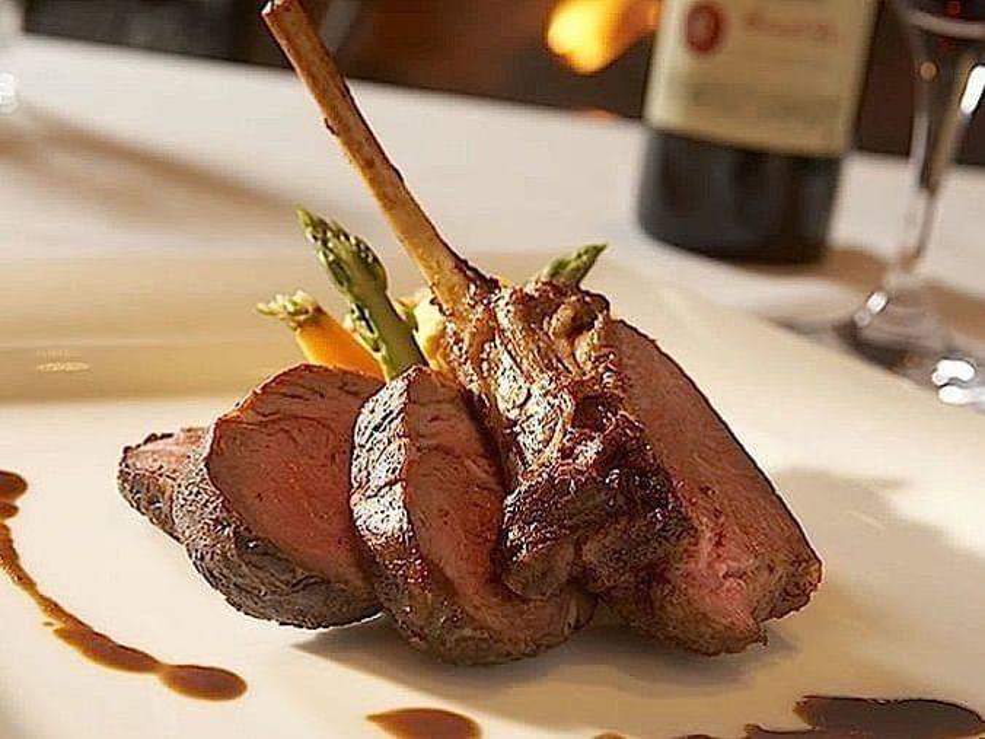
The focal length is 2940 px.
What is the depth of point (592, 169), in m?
1.077
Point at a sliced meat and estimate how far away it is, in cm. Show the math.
Position in the image: (720, 515)
Opposite edges: (638, 331), (746, 643)
Apparent size = √((746 - 638)² + (643 - 331)²) = 330 px
Physical size ≈ 6.9 cm
Distance = focal length × physical size / apparent size = 2940 × 6.9 / 330 = 61.5 cm
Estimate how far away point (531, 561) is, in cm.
59.3
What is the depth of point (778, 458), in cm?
73.2
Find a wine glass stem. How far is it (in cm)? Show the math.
Position in the image: (928, 172)
Opposite edges: (899, 344), (949, 38)
Apparent size = √((949 - 899)² + (344 - 38)²) = 310 px
Physical size ≈ 9.4 cm
Distance = focal length × physical size / apparent size = 2940 × 9.4 / 310 = 89.1 cm
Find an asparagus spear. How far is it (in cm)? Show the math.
Position in the image: (363, 293)
Opposite edges: (302, 209), (407, 368)
Apparent size = √((407 - 302)² + (368 - 209)²) = 191 px
Physical size ≈ 4.6 cm
Distance = focal length × physical size / apparent size = 2940 × 4.6 / 191 = 70.8 cm
